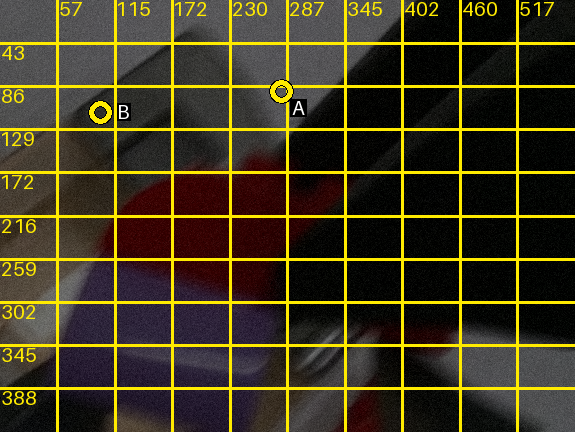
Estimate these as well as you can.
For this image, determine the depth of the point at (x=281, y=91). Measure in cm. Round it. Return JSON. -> {"estimate_cm": 43}
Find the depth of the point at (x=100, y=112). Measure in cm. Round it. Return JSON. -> {"estimate_cm": 33}
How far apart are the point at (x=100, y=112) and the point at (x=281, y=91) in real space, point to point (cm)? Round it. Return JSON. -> {"estimate_cm": 13}
